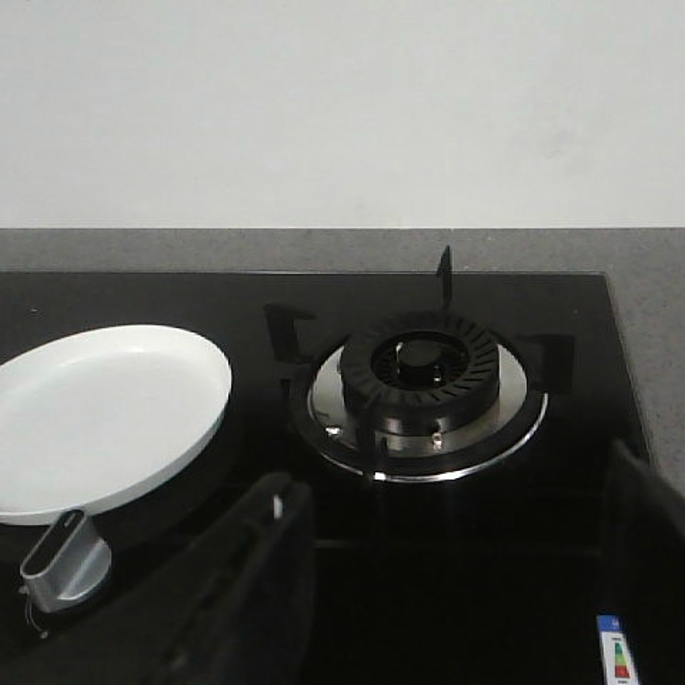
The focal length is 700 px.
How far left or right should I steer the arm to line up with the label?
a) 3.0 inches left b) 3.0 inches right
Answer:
b
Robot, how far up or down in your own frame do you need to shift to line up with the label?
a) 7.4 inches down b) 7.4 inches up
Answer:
a
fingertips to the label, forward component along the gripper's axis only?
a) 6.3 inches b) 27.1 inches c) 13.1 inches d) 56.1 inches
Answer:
a
